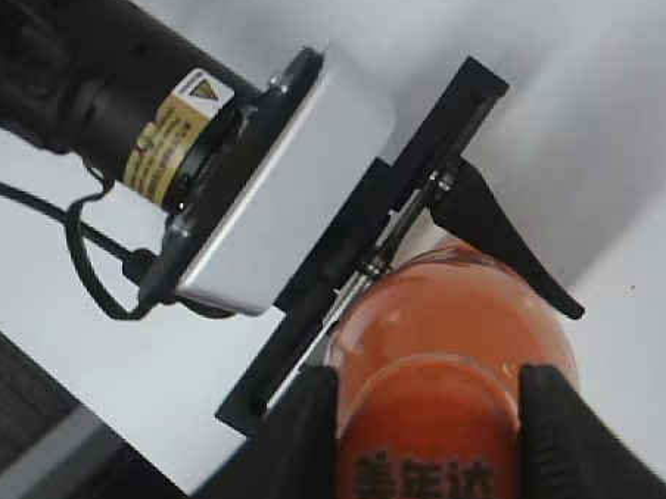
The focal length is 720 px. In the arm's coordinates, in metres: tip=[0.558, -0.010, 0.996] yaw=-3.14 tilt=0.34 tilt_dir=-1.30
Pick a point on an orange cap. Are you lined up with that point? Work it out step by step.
Orange cap: at (428, 476)
Going straight down, the gripper lands at: (431, 423)
Gap right in the image: about 0.000 m
Gap up in the image: about -0.005 m
Image right, in the arm's axes = (cos(yaw), sin(yaw)) = (cos(-3.14), sin(-3.14)) = (-1.000, -0.002)
Image up, in the arm's axes = (-sin(yaw), cos(yaw)) = (0.002, -1.000)
Move = gap right * image right + gap up * image up = 0.000 * (-1.000, -0.002) + (-0.005) * (0.002, -1.000) = (0.000, 0.005) m
Goal = tip + move = (0.558, -0.010) + (0.000, 0.005) = (0.558, -0.005) m
Length of the move = sqrt(0.000^2 + 0.005^2) = 0.005 m
Lined up (within 0.02 m)? 0.005 < 0.02, so yes
